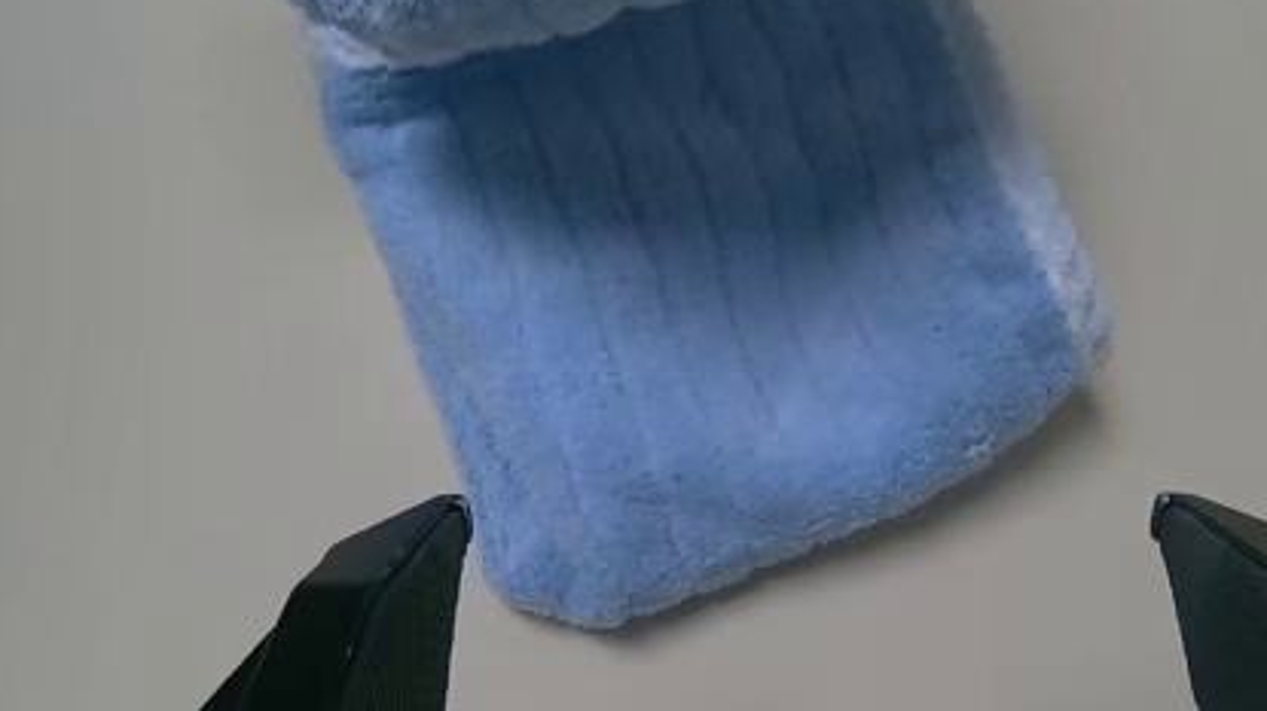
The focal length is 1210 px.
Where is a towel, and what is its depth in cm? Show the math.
Position in the image: (697, 318)
Edge pixels: (360, 198), (975, 17)
Apparent size = √((975 − 360)² + (198 − 17)²) = 641 px
Actual size ≈ 13.2 cm
Depth = focal length × actual size ÷ apparent size = 1210 × 13.2 ÷ 641 = 24.9 cm
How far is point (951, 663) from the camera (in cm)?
25.5
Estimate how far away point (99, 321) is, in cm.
26.5
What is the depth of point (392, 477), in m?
0.262
